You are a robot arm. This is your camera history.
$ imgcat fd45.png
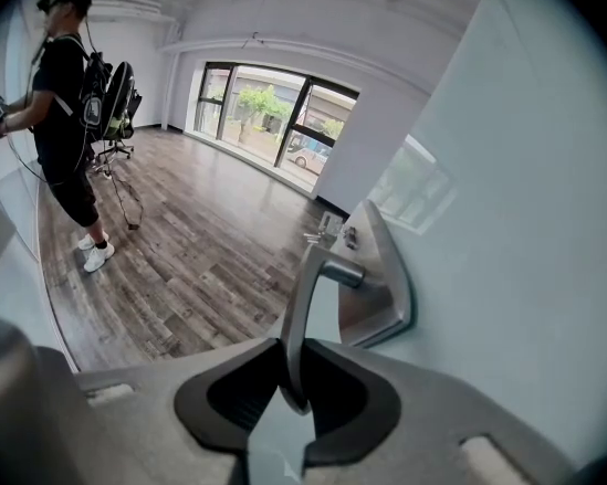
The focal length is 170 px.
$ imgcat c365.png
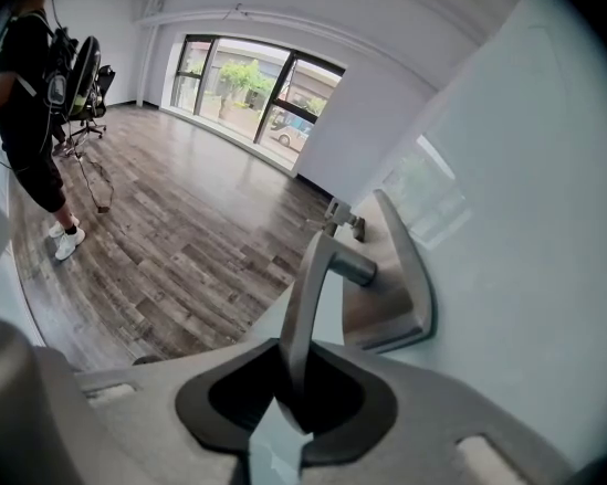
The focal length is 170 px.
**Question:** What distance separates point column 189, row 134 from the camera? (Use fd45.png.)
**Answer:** 10.1 feet

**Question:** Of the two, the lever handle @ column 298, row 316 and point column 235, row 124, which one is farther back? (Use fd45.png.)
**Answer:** point column 235, row 124

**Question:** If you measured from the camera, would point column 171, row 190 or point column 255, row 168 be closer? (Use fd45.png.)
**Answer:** point column 171, row 190

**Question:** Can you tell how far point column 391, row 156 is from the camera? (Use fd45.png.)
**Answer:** 6.5 feet

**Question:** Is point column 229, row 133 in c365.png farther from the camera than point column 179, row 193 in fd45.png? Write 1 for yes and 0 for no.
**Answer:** 1

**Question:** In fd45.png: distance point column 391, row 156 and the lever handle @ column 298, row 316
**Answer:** 8.2 feet

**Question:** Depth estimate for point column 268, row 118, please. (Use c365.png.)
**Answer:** 8.2 feet

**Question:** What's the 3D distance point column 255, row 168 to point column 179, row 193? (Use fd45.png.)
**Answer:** 5.2 feet

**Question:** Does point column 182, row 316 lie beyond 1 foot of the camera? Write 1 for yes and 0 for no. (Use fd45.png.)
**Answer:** 1

